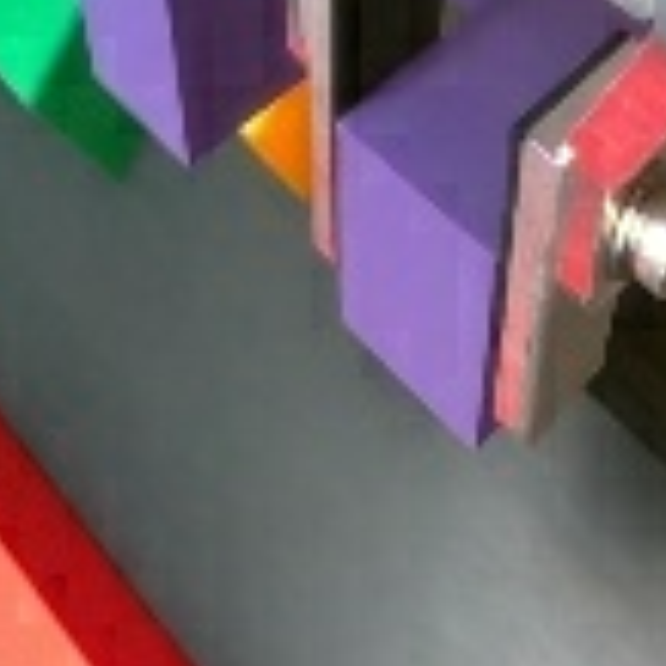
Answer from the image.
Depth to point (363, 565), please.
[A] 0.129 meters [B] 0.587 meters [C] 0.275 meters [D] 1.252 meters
C
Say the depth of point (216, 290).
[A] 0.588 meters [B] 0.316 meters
B
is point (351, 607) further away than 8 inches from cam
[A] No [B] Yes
B
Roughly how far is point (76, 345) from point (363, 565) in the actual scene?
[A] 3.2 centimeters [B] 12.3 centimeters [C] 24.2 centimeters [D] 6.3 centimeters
B
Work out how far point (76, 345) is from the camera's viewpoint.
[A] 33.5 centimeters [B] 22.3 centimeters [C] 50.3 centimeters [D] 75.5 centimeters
A
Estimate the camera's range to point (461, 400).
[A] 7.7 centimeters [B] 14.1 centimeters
B
